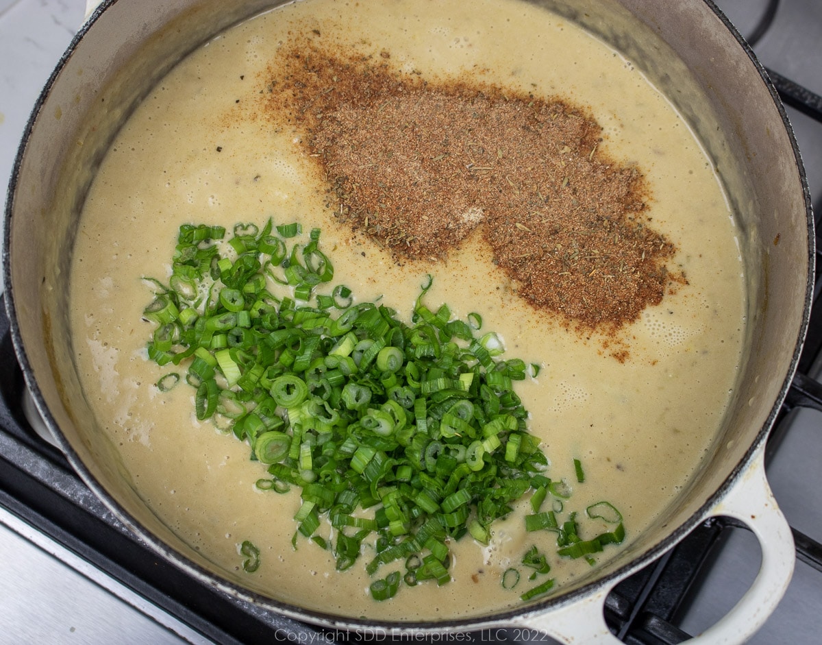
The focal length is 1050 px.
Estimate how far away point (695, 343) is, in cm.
36.0
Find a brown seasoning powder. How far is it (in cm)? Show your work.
Pixel: (477, 180)
Opposite edges: (270, 72), (683, 282)
Size in pixels = √((683 − 270)² + (282 − 72)²) = 463 px
Real size ≈ 16.1 cm
Depth = focal length × real size / size in pixels = 1050 × 16.1 / 463 = 36.5 cm
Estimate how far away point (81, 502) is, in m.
0.33
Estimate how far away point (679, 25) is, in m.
0.37
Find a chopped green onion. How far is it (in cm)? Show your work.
Pixel: (357, 404)
Opposite edges: (172, 269), (587, 555)
Size in pixels = √((587 − 172)² + (555 − 269)²) = 504 px
Real size ≈ 16.4 cm
Depth = focal length × real size / size in pixels = 1050 × 16.4 / 504 = 34.2 cm
